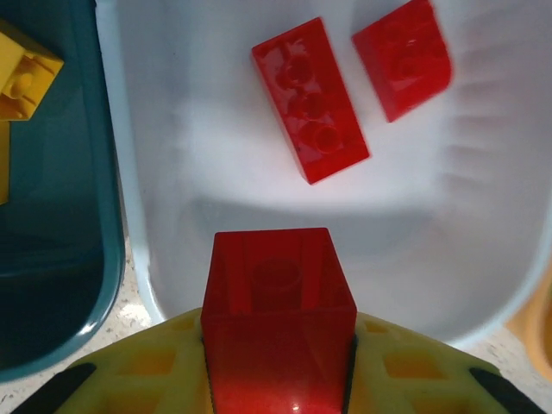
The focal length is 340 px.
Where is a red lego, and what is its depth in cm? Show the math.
Position in the image: (279, 314)
Endpoints: (201, 321), (354, 321)
Span in the image = 354 - 201 = 153 px
Actual span ≈ 3.2 cm
Depth = focal length * actual span / span in the image = 340 * 3.2 / 153 = 7.1 cm
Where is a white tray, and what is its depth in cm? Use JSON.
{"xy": [437, 223], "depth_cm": 18.6}
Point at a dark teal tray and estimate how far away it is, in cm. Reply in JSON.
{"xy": [62, 245], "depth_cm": 16.7}
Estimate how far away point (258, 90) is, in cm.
16.3
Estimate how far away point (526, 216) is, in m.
0.141
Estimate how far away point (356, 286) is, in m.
0.190
